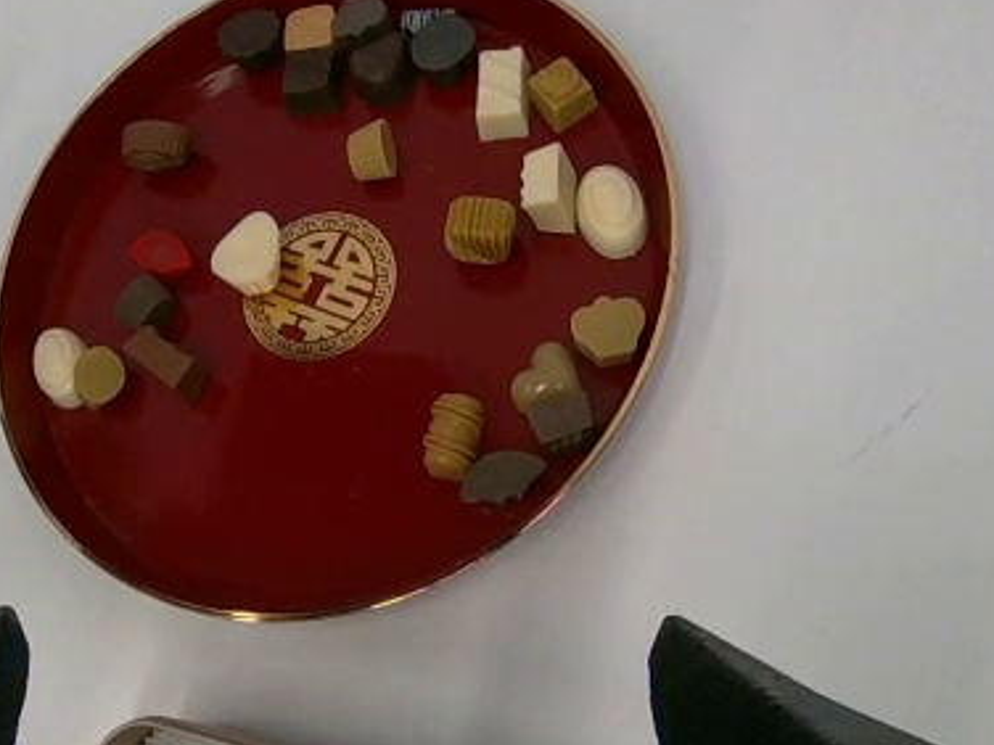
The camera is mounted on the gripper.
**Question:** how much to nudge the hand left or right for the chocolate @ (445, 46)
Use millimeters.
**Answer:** 41 millimeters to the right or so.

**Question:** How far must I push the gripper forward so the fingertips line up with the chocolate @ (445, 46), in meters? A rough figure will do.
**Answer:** Close to 0.36 meters.

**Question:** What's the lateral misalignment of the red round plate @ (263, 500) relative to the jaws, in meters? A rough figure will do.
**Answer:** My estimate is 0.04 meters to the left.

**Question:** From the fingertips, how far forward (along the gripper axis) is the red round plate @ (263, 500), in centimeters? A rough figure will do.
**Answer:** Estimated 19 centimeters.

